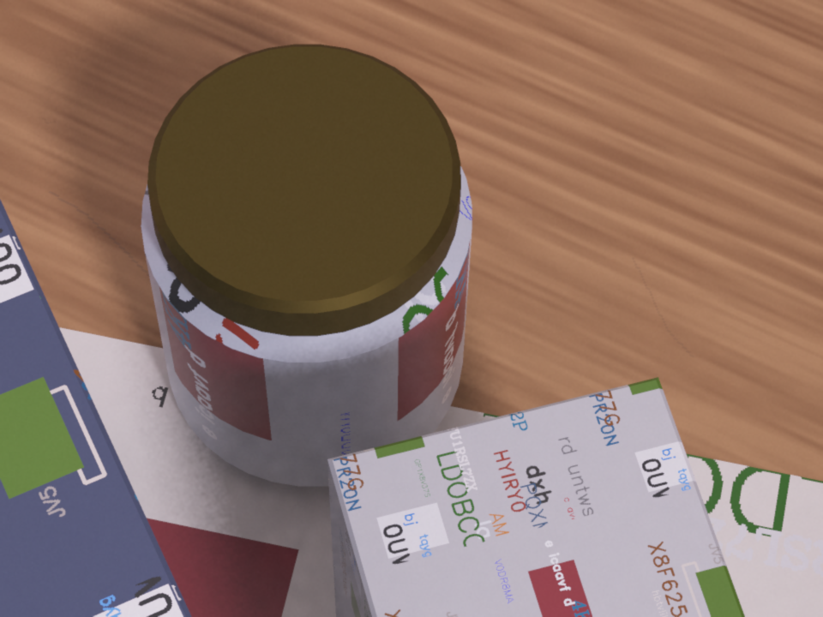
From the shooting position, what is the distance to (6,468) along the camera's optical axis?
1.100 ft

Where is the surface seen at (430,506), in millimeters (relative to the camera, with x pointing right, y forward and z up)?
(4, 429, -37)

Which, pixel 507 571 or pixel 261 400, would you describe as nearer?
pixel 507 571

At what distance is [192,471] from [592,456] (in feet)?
0.571

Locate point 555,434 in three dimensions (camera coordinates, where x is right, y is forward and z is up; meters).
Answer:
(0.027, 0.436, -0.024)

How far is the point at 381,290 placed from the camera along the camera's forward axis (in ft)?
1.640

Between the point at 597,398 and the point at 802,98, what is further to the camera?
the point at 802,98

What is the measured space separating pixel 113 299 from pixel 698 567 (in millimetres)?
230

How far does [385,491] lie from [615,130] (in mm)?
226

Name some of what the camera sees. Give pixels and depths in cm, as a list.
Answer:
- jar (308,259): 50.2 cm

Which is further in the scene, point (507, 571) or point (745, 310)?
point (745, 310)

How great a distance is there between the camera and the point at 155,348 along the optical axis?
0.599m

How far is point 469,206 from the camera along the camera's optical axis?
0.531 m

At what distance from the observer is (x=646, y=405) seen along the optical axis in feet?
1.440

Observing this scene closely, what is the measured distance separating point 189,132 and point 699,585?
0.546 feet

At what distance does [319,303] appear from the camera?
497 mm

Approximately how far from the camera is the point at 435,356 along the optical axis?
54.3 centimetres

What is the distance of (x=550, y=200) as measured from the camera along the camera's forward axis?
62.1 centimetres
